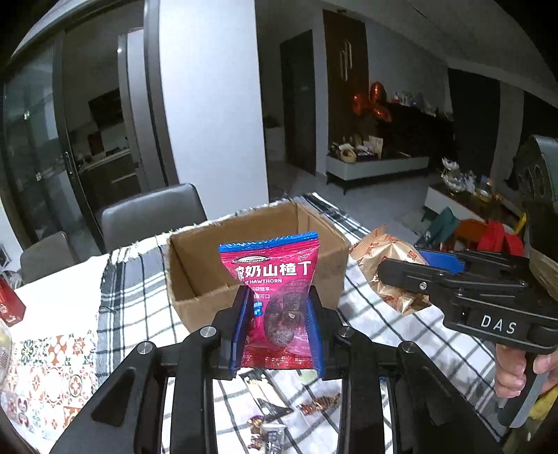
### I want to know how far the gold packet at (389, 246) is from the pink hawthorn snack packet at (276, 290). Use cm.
9.0 centimeters

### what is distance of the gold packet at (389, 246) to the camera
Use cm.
14.0 centimeters

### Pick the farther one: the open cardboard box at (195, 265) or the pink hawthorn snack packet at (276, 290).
The open cardboard box

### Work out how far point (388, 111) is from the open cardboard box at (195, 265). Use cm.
277.2 centimeters

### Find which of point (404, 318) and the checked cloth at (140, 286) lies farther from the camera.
The checked cloth at (140, 286)

